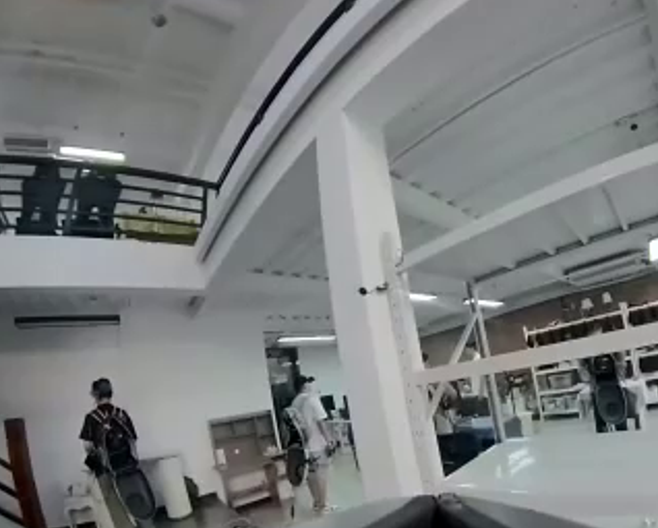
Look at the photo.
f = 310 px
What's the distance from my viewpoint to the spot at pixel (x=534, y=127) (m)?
Somewhere near 1.778 m.

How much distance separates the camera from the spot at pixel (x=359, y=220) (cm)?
Roughly 125.6 cm from the viewpoint.

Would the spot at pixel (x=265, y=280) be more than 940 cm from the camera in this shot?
No.

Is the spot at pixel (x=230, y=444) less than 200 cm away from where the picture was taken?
No.

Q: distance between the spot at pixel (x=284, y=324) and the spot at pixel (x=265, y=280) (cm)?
Estimated: 134.2 cm.

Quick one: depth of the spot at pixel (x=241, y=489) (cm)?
365.0 cm, roughly.

